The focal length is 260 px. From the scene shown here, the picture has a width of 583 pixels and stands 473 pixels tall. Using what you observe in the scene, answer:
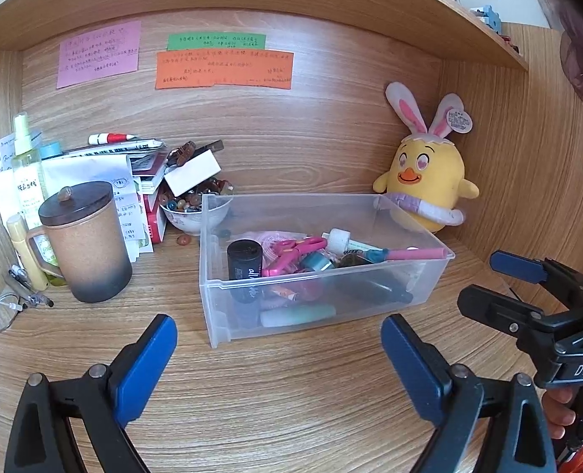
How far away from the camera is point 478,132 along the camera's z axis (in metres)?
0.35

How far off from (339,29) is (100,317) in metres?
0.53

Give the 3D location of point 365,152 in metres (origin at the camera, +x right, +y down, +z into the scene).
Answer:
(0.142, -0.162, 0.462)

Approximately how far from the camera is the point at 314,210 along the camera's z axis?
348 millimetres

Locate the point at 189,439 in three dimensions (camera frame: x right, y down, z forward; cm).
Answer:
(-7.1, 14.5, 13.0)

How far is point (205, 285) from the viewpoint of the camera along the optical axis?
167mm

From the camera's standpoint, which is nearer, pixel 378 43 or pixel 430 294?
pixel 430 294

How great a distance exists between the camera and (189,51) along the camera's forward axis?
284 millimetres

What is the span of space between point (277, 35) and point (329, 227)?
0.31 m

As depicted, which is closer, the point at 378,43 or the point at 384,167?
the point at 378,43

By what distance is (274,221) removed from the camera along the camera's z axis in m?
0.34

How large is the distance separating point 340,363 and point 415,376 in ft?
0.49

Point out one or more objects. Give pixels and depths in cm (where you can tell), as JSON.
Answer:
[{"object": "clear bin", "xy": [322, 297]}, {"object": "table", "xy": [280, 414], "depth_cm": 16.1}]

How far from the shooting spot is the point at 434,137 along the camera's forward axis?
37.7 cm

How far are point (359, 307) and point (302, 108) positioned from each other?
0.32m

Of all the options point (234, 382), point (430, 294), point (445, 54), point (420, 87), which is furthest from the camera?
point (420, 87)

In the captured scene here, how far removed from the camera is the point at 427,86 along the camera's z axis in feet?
1.35

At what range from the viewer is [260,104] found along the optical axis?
364 millimetres
